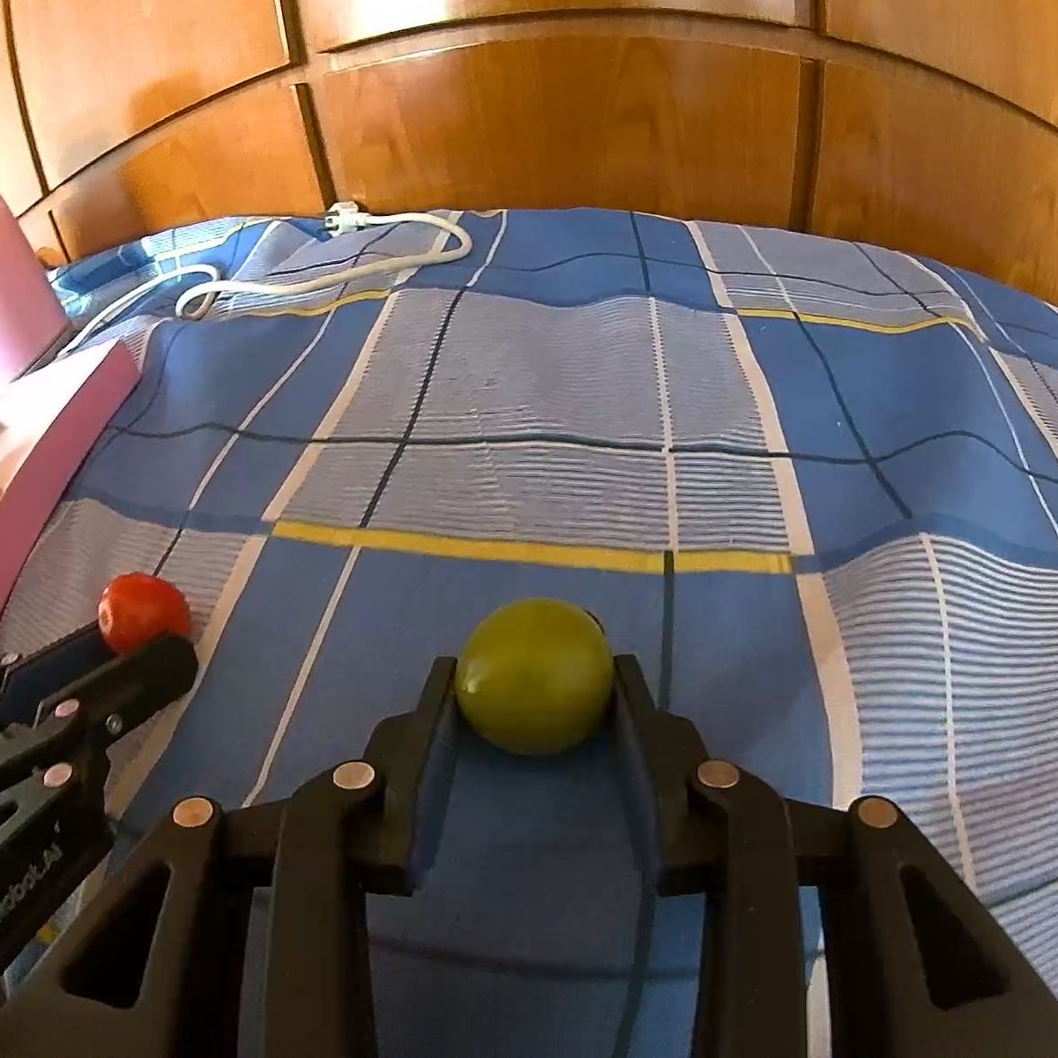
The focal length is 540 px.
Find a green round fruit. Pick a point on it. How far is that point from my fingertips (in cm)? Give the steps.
Where the fingertips would meet: at (536, 676), depth ≈ 12.9 cm
Green round fruit: at (537, 666), depth ≈ 10.1 cm
Forward = object depth - fingertip depth = 10.1 - 12.9 = -2.8 cm
Right of the fingertips ≈ 0.0 cm
Down from the fingertips ≈ -1.0 cm
Total distance = √(forward² + right² + down²) = √((-2.8)² + 0.0² + (-1.0)²) = 3.0 cm
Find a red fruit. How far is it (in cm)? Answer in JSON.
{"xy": [140, 606], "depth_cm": 12.5}
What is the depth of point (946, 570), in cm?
13.2
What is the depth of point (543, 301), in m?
0.254
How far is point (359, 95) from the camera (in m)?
0.309
